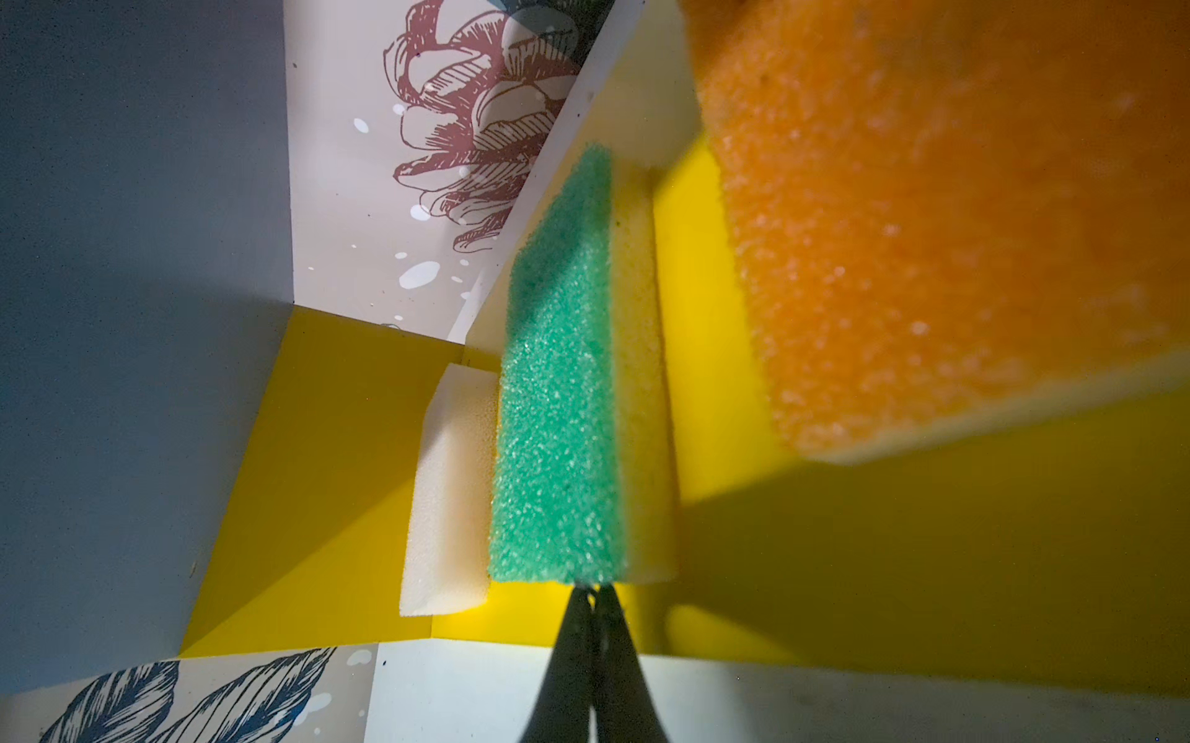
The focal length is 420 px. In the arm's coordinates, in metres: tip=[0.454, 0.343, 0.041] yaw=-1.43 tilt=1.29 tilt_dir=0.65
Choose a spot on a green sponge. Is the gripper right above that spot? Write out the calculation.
Green sponge: at (584, 491)
Spot straight below the gripper: (635, 605)
Offset right in the picture ≈ 0.013 m, after correcting for the viewing angle (in raw pixels, the point is left of the landing spot)
Offset up in the picture ≈ 0.019 m
Picture right, in the arm's axes = (cos(yaw), sin(yaw)) = (cos(-1.43), sin(-1.43)) = (0.140, -0.990)
Picture up, in the arm's axes = (-sin(yaw), cos(yaw)) = (0.990, 0.140)
Move = offset right × picture right + offset up × picture up = 0.013 × (0.140, -0.990) + 0.019 × (0.990, 0.140) = (0.021, -0.010) m
New position = tip + move = (0.454, 0.343) + (0.021, -0.010) = (0.475, 0.333) m
Distance to move = √(0.021² + (-0.010)²) = 0.023 m
Lined up (within 0.02 m)? 0.023 ≥ 0.02, so no
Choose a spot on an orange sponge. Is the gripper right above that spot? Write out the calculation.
Orange sponge: at (952, 148)
Spot straight below the gripper: (635, 605)
Offset right in the picture ≈ 0.089 m
Offset up in the picture ≈ 0.035 m
Picture right, in the arm's axes = (cos(yaw), sin(yaw)) = (cos(-1.43), sin(-1.43)) = (0.140, -0.990)
Picture up, in the arm's axes = (-sin(yaw), cos(yaw)) = (0.990, 0.140)
Move = offset right × picture right + offset up × picture up = 0.089 × (0.140, -0.990) + 0.035 × (0.990, 0.140) = (0.047, -0.083) m
New position = tip + move = (0.454, 0.343) + (0.047, -0.083) = (0.501, 0.260) m
Distance to move = √(0.047² + (-0.083)²) = 0.095 m
Lined up (within 0.02 m)? 0.095 ≥ 0.02, so no
